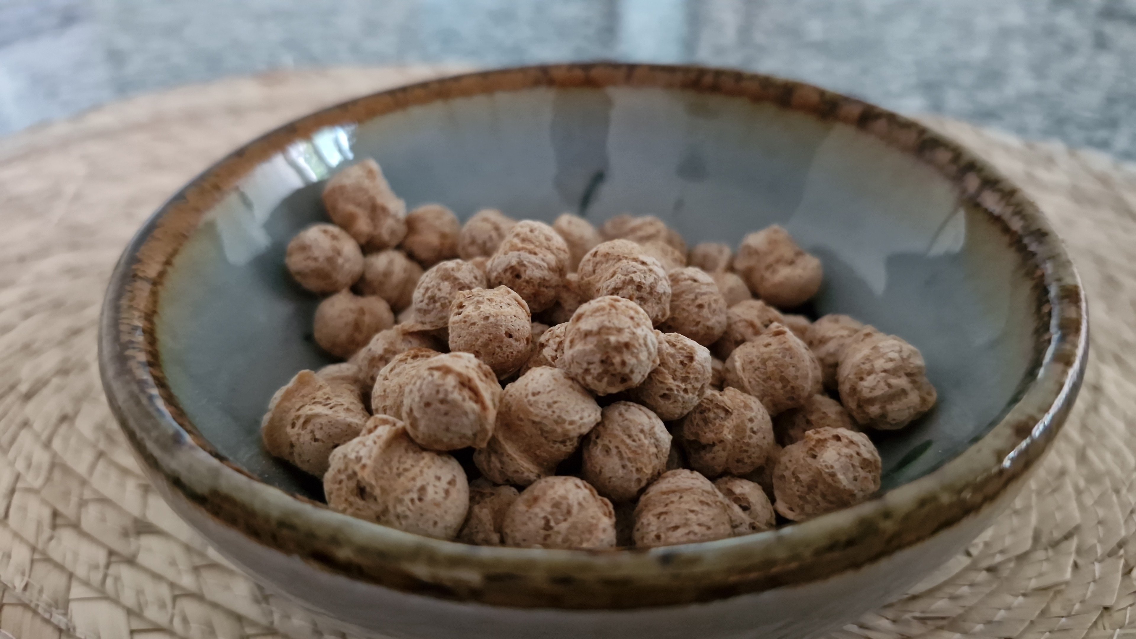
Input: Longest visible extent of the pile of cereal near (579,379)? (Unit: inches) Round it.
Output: 4 in
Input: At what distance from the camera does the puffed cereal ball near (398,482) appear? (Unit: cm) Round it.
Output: 17 cm
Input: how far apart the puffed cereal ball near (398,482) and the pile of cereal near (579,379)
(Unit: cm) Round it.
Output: 3 cm
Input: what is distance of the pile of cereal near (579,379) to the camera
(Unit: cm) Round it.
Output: 18 cm
